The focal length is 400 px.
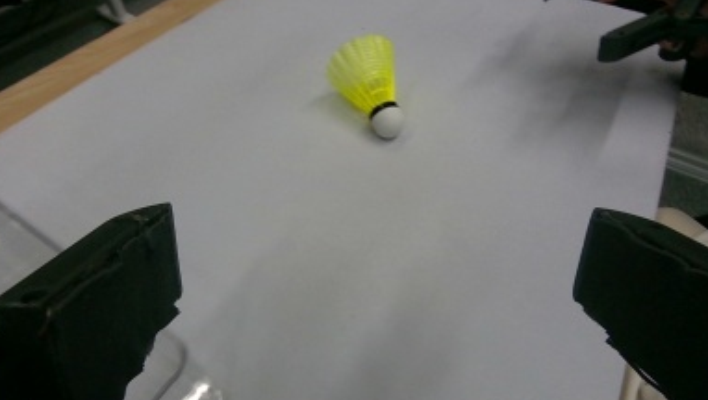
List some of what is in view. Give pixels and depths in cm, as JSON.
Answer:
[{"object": "shuttlecock", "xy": [367, 71], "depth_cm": 33.5}]

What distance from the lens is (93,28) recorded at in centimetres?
167.5

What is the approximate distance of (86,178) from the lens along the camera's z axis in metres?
0.308

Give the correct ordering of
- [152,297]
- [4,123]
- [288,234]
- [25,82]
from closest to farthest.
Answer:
1. [152,297]
2. [288,234]
3. [4,123]
4. [25,82]

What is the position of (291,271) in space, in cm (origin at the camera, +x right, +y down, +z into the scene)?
(-4.1, 4.7, 26.4)

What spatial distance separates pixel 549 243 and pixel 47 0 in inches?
91.63

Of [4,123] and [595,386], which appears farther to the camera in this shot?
[4,123]

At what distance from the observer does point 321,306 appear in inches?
9.82

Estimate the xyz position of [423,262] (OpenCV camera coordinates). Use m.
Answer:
(0.046, 0.042, 0.272)

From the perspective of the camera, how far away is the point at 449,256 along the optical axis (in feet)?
0.903

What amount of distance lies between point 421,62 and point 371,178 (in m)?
0.168

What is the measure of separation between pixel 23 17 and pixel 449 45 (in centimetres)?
207.8

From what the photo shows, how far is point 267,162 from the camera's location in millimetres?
325

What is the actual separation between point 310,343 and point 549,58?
1.228ft

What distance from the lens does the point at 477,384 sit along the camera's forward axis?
22.5cm

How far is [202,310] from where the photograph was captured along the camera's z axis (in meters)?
0.245

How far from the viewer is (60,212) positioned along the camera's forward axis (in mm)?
288

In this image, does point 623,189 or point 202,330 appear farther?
point 623,189
